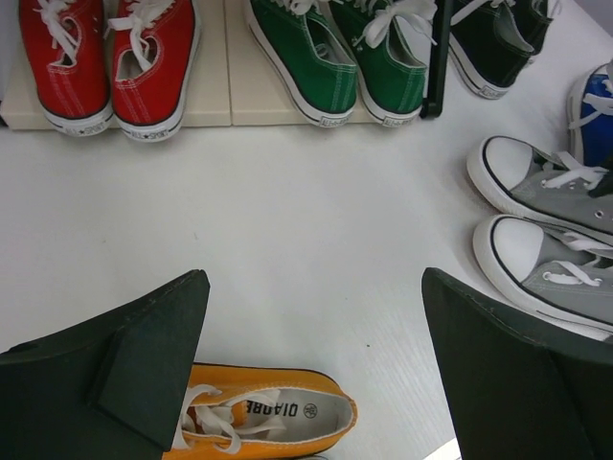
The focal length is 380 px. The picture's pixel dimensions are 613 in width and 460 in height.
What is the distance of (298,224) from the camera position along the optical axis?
0.40 m

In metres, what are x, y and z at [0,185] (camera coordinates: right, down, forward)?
(-0.307, -0.045, 0.366)

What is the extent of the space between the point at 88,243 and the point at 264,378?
0.708 feet

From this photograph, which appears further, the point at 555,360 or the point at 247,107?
the point at 247,107

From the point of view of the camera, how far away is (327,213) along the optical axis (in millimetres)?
407

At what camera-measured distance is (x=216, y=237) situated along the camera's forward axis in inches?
14.85

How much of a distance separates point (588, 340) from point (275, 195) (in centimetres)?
34.8

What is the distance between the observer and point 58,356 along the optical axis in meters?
0.07

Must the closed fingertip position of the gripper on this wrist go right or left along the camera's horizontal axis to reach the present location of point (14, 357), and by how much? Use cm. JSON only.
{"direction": "left", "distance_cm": 5.2}

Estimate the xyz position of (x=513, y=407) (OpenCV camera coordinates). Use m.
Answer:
(0.044, 0.039, 0.081)

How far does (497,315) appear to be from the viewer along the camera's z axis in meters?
0.09

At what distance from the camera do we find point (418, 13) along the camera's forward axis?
15.28 inches

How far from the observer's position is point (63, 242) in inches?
13.87

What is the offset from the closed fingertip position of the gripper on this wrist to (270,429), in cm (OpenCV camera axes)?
(-3.1, 12.8, 12.6)

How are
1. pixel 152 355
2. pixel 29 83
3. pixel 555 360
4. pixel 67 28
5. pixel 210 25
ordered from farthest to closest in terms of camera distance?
pixel 210 25
pixel 29 83
pixel 67 28
pixel 152 355
pixel 555 360

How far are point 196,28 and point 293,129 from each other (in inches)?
6.34

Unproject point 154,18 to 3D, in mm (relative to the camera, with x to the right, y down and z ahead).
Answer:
(-159, -214, 374)

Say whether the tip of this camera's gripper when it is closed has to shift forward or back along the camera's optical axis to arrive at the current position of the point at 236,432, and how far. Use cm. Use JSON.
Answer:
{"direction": "forward", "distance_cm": 11.1}

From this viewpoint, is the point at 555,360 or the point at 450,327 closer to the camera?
the point at 555,360

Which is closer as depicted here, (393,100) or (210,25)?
(393,100)

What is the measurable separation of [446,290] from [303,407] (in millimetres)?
223

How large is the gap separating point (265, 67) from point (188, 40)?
0.09 meters

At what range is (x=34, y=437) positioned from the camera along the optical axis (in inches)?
2.47

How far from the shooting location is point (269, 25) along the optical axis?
431 mm

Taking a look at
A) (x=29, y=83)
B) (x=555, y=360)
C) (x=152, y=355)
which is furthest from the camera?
(x=29, y=83)

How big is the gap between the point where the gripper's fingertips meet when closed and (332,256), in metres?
0.24

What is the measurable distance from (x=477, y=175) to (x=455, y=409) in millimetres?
361
